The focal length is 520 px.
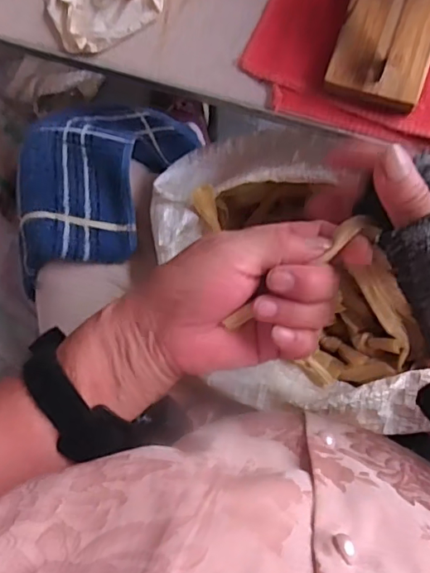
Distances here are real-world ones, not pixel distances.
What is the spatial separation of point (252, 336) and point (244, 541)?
5.50 inches

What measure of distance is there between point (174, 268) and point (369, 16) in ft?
0.684

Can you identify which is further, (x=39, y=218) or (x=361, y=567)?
(x=39, y=218)

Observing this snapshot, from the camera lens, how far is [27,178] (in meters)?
0.423

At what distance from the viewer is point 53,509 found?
0.616 feet

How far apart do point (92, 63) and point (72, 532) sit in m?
0.326

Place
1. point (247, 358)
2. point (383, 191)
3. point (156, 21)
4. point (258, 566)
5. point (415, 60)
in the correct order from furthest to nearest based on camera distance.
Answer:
point (156, 21)
point (415, 60)
point (247, 358)
point (383, 191)
point (258, 566)

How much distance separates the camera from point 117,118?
47.6 centimetres

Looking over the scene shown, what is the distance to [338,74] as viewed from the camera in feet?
1.121

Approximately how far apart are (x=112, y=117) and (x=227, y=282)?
260 millimetres

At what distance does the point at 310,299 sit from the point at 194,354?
0.231 ft

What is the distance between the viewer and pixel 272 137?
45.8 cm

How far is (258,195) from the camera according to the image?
0.557m

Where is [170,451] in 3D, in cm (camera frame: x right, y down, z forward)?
(-1.9, 7.2, 21.7)

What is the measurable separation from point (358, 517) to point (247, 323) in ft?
0.409

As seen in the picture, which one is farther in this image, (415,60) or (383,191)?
(415,60)

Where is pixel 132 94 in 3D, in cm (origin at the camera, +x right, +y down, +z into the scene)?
(-12.8, -29.7, 88.4)

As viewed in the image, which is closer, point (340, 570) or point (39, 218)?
point (340, 570)

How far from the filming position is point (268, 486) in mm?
204

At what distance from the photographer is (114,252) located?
0.418m

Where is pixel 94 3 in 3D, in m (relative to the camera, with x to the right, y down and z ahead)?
(-0.081, -0.191, 0.394)

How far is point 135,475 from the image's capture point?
0.655 ft

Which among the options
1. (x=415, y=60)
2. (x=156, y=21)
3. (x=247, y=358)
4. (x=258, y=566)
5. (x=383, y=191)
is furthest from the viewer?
(x=156, y=21)
